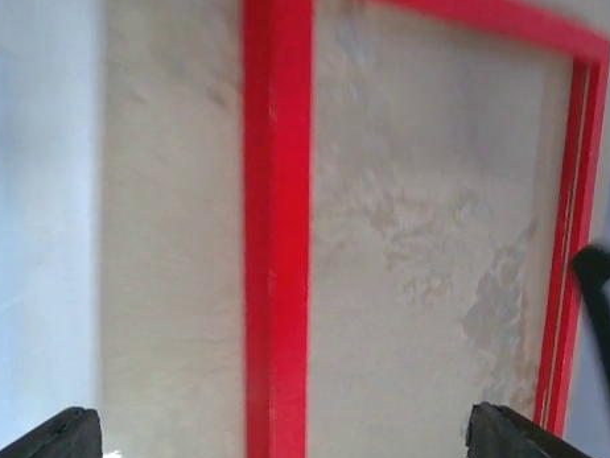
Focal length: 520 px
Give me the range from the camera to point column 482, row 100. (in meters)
0.331 m
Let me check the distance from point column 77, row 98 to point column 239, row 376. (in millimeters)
132 mm
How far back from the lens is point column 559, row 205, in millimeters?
435 mm
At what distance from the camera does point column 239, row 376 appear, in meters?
0.225 m
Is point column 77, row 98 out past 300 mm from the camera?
no
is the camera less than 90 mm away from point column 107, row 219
no
